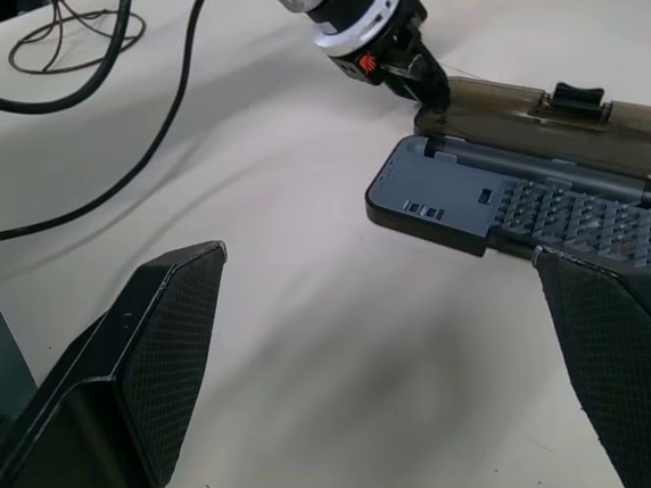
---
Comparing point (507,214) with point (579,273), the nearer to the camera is point (579,273).
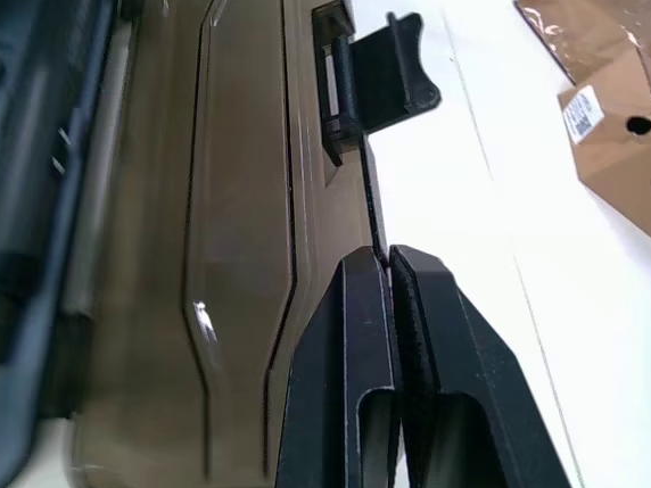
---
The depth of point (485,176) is 337 mm.
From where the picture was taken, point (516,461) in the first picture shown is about 187 mm away.
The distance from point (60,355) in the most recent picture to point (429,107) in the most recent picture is 120 mm.
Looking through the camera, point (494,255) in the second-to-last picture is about 264 mm away.
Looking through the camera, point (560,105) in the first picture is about 334 mm away.
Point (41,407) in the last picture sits 116 mm from the camera.
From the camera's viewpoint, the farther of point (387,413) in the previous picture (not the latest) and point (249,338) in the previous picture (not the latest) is point (249,338) in the previous picture (not the latest).
